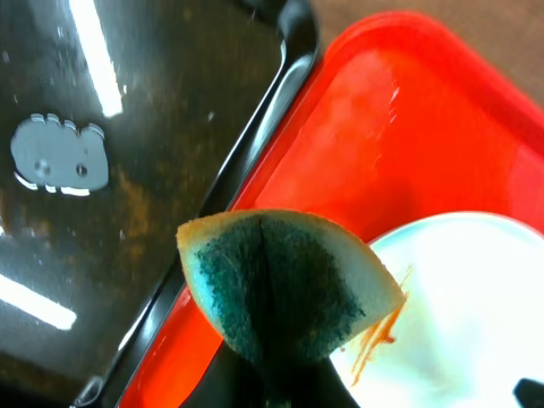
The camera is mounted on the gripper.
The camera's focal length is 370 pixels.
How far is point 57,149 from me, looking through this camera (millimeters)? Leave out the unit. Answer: 195
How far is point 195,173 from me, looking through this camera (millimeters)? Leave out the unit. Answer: 206
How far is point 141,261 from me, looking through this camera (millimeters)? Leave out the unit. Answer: 212
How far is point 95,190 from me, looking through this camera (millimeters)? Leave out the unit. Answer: 201
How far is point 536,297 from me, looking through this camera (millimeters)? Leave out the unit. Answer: 244
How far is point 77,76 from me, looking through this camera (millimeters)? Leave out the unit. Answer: 190
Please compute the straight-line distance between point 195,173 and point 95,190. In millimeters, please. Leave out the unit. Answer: 55
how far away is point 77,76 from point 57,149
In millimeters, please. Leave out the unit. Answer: 40
